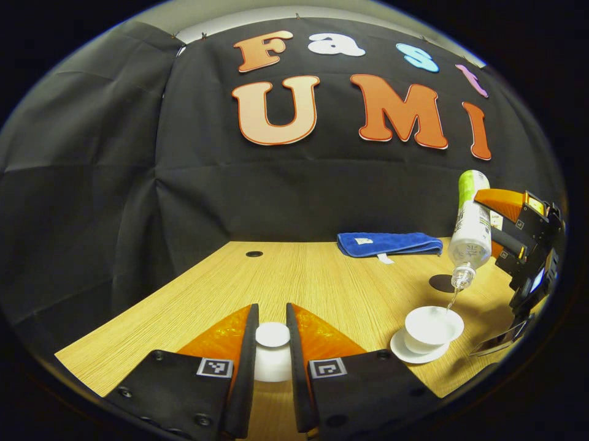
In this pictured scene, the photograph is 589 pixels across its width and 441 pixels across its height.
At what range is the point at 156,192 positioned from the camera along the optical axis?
0.577 m

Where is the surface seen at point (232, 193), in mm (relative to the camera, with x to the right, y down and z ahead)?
(-227, -113, 690)

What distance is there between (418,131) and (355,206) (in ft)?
1.339

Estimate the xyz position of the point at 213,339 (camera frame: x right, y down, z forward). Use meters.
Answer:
(-0.044, 0.078, 0.086)

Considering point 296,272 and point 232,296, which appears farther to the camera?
point 296,272

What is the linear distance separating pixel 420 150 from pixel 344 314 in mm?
647

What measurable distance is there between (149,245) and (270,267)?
43.0 centimetres

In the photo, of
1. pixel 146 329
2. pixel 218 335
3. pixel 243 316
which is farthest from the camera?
pixel 146 329

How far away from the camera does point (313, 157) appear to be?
63.9cm

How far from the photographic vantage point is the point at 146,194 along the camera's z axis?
0.520m

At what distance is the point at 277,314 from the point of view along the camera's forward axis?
0.983 ft

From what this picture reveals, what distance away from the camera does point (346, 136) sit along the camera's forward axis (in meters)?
0.598

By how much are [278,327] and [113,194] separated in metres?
0.593

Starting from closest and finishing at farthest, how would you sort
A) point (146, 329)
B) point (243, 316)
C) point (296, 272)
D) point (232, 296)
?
point (243, 316)
point (146, 329)
point (232, 296)
point (296, 272)

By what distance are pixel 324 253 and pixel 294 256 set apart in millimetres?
106

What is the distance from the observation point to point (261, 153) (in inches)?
25.40

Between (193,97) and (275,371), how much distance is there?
0.885 meters

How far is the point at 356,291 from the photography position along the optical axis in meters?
0.380

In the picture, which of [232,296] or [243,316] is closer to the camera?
[243,316]

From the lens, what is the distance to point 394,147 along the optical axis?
58.1 cm

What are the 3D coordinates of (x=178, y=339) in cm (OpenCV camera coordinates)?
(-15.9, 19.4, 19.4)

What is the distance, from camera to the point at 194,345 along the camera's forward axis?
0.075 metres

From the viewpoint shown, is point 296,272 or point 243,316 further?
point 296,272
